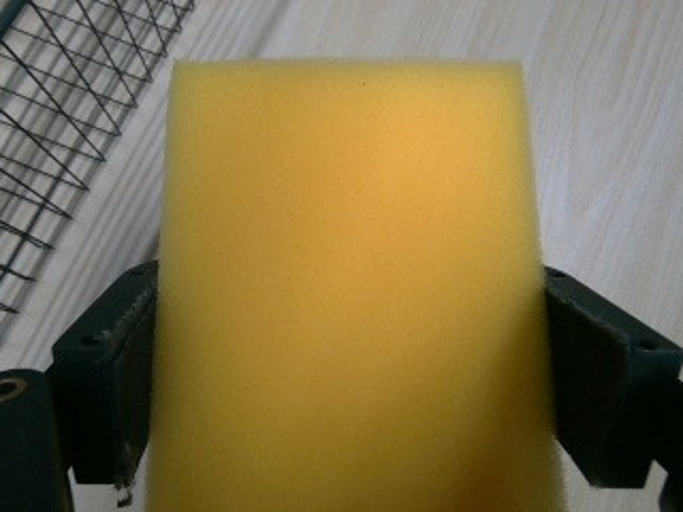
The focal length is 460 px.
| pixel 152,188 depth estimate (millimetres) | 178 |
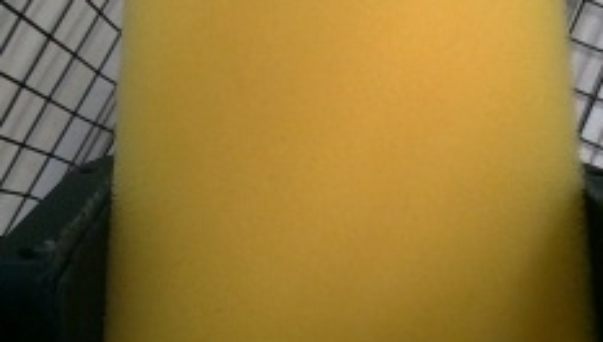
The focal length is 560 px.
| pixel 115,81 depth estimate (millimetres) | 158 |
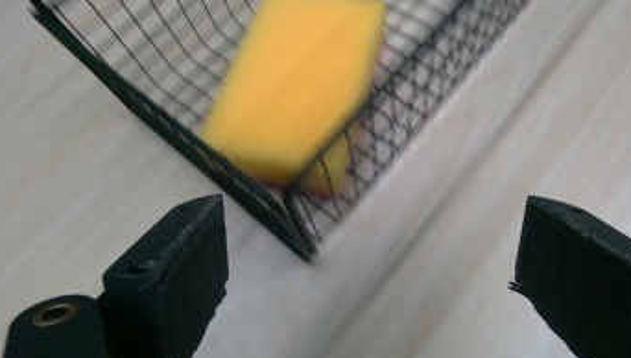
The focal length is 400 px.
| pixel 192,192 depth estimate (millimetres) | 220 |
